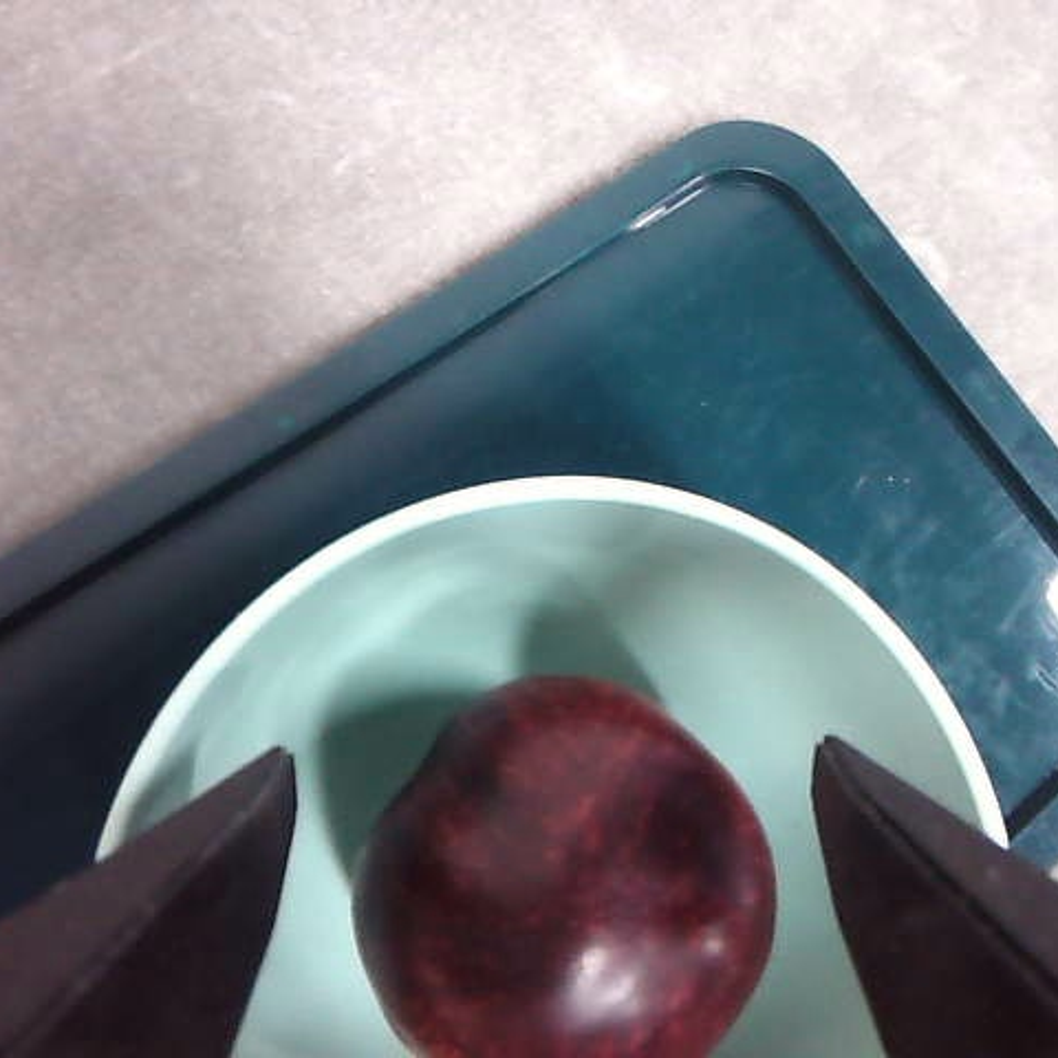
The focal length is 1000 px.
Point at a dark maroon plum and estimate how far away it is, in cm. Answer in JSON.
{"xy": [565, 871], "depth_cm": 12.4}
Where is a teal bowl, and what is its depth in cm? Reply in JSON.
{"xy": [774, 640], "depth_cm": 16.1}
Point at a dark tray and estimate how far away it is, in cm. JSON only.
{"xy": [829, 397], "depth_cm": 21.4}
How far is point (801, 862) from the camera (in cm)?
17.1
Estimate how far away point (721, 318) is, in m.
0.213
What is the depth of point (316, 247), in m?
0.203
